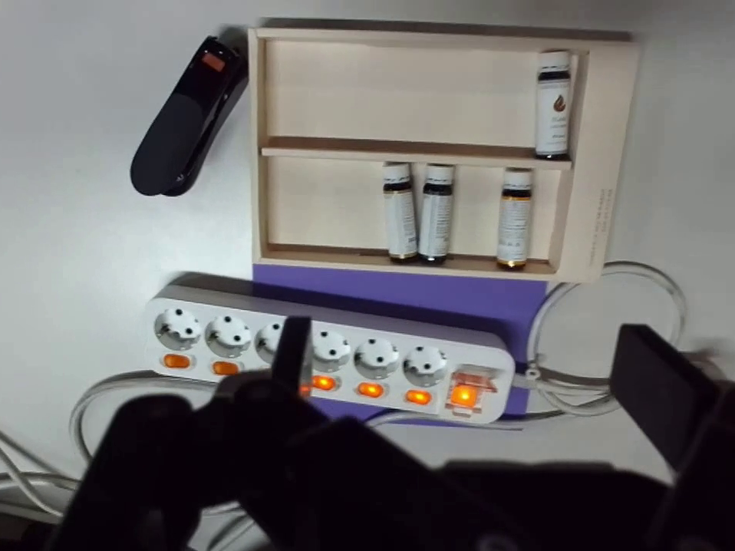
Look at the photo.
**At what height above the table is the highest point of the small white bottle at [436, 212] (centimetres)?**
Measured up from the table, the highest point of the small white bottle at [436, 212] is at 2.3cm.

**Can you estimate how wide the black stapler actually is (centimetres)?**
From the image, the width of the black stapler is estimated at 4.4cm.

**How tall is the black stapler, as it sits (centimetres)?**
The black stapler rises 5.2cm from the table.

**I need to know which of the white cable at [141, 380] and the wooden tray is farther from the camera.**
For the white cable at [141, 380] versus the wooden tray, the deeper object is the white cable.

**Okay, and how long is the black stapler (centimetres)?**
The actual length of the black stapler is close to 12.3cm.

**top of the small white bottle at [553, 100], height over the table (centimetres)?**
The top of the small white bottle at [553, 100] is 2.4cm above the table.

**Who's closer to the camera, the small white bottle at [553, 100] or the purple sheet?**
Of the small white bottle at [553, 100] and the purple sheet, the one in front from the camera's view is the small white bottle.

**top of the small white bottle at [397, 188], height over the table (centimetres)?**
Measured up from the table, the highest point of the small white bottle at [397, 188] is at 2.3cm.

